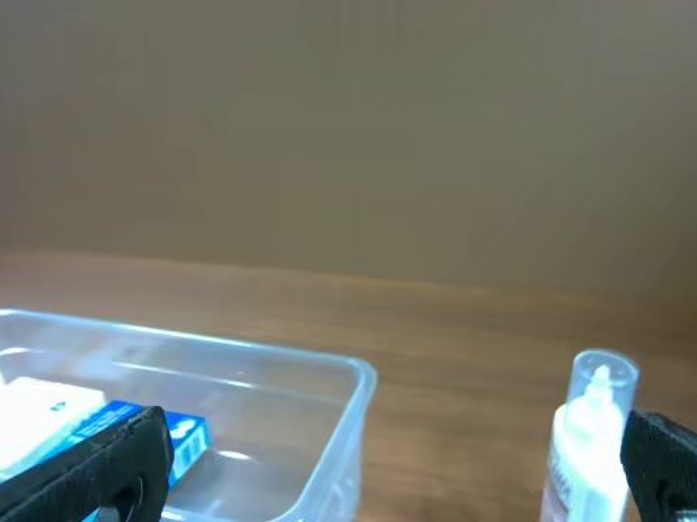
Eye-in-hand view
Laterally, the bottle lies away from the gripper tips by 86 millimetres to the right.
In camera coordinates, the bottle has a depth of 228 millimetres.
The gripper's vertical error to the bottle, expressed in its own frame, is 122 millimetres down.
